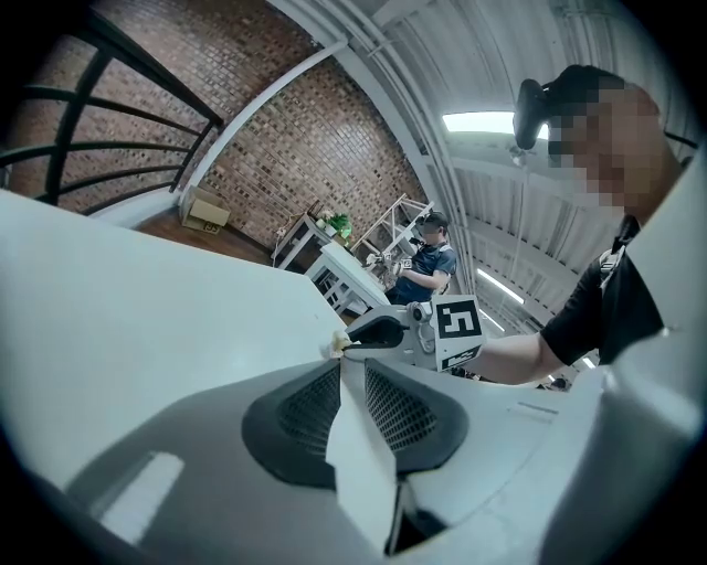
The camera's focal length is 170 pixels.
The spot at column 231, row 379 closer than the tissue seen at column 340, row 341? yes
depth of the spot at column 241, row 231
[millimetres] 1714 millimetres
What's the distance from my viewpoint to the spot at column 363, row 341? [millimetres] 270 millimetres
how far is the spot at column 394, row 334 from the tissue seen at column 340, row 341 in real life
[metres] 0.087 metres
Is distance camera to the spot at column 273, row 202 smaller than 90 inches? yes
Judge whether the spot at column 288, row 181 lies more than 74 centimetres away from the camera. yes
